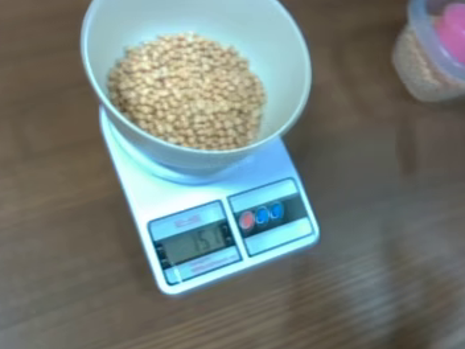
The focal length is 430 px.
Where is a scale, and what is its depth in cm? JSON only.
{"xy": [223, 221], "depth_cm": 36.5}
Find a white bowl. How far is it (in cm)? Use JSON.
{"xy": [250, 24], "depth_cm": 36.1}
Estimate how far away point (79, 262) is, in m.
0.351
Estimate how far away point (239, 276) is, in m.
0.373
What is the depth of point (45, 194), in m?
0.361
